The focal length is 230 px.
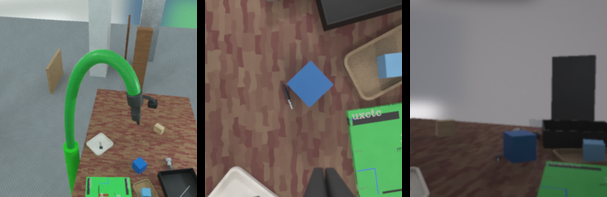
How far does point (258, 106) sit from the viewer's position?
42.4 cm

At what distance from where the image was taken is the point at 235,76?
1.376 ft

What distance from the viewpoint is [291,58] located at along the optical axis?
42.2 cm

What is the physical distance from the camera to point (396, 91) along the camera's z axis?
0.43 meters

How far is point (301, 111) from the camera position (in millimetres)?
428

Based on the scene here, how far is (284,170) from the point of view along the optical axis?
43.2cm

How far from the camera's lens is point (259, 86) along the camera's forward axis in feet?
1.39

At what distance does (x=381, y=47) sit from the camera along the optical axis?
42.5 centimetres

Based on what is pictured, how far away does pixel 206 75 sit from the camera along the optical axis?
1.369ft
